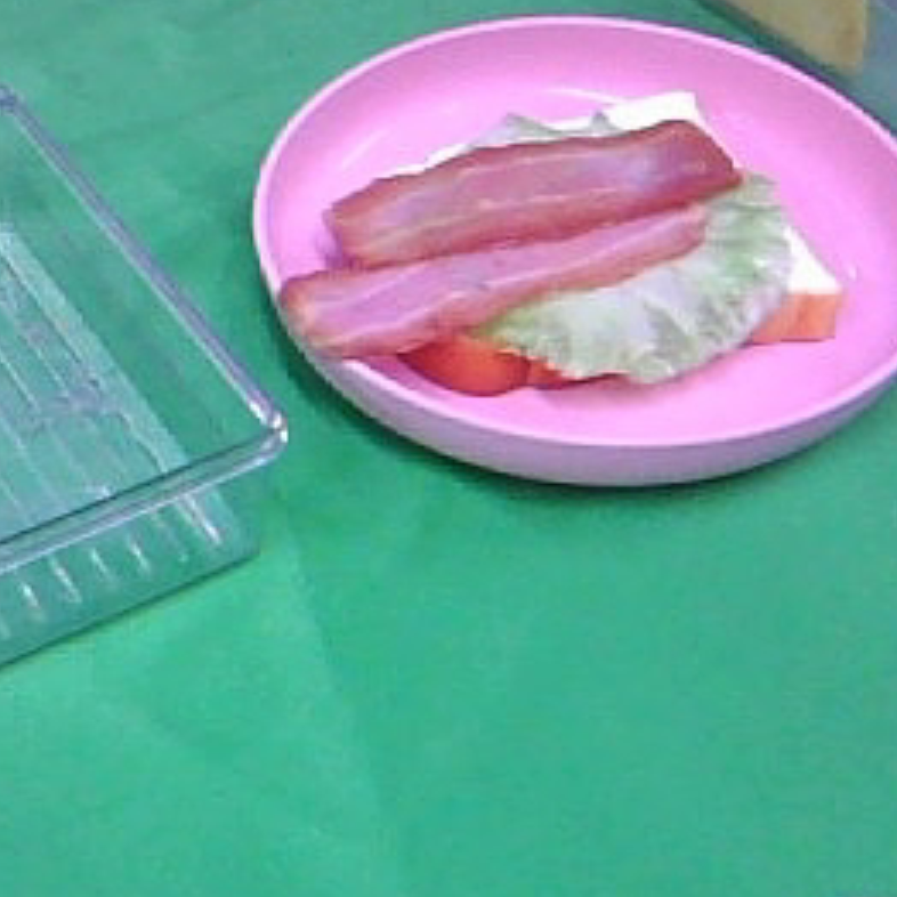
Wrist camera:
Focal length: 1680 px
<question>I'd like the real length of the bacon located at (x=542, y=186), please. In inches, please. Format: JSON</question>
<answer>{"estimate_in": 5.0}</answer>
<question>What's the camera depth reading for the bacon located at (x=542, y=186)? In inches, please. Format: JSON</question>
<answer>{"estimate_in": 20.7}</answer>
